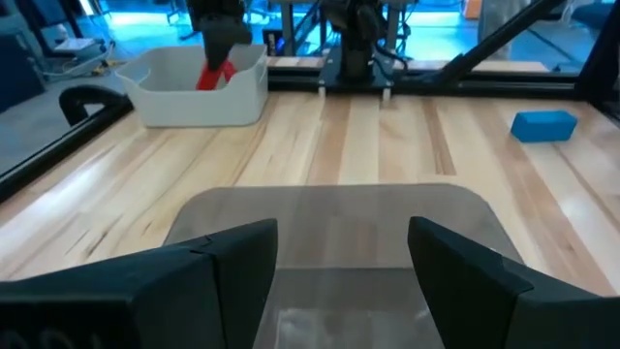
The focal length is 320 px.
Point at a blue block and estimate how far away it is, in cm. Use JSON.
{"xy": [539, 126], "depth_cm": 38.6}
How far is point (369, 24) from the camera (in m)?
0.458
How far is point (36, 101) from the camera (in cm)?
263.5
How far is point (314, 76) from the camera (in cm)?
56.1
